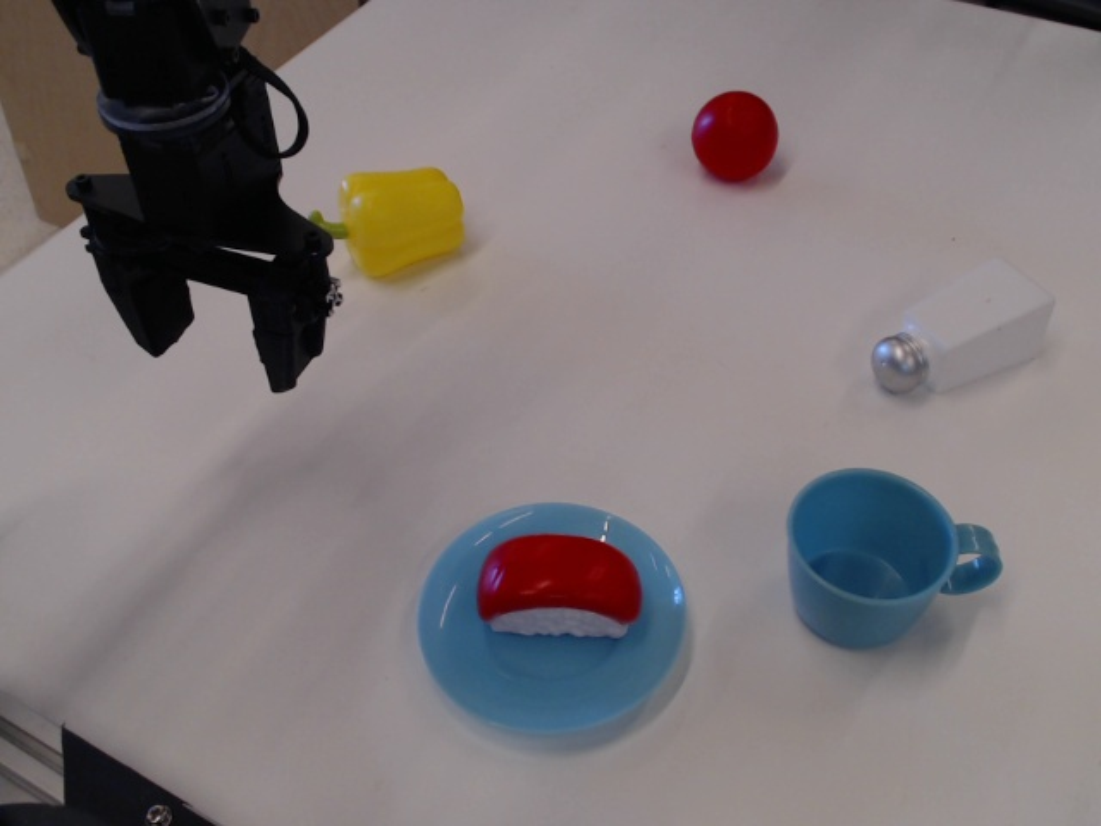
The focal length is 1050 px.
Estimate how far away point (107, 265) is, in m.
0.370
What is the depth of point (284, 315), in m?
0.355
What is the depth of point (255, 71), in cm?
34.3
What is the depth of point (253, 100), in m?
0.347
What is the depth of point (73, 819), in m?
0.254
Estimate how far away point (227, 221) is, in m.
0.351
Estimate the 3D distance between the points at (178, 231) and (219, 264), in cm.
2.1
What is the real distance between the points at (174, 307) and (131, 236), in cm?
3.7
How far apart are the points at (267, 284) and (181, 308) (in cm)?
7.3
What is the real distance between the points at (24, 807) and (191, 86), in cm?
20.3
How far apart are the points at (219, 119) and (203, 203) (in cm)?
2.7
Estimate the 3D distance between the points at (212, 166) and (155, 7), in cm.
5.5
